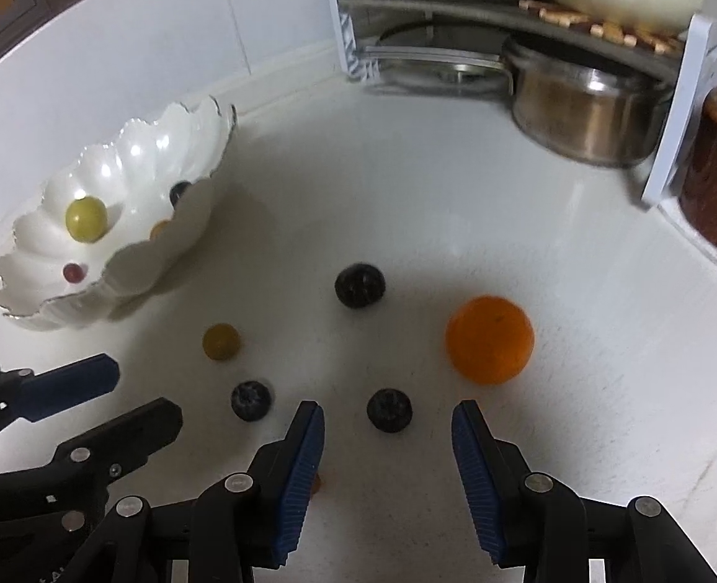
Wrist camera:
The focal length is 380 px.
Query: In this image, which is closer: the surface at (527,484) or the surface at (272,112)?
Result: It looks like the surface at (527,484) is nearer.
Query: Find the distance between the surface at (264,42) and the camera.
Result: It's about 414 millimetres away.
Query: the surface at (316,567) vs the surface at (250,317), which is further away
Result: The surface at (250,317) is more distant.
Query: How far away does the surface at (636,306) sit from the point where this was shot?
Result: Roughly 196 millimetres from the viewpoint.
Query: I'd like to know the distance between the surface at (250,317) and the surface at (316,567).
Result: That's roughly 155 millimetres.
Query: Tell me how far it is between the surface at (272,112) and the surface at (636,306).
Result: It's about 448 millimetres.
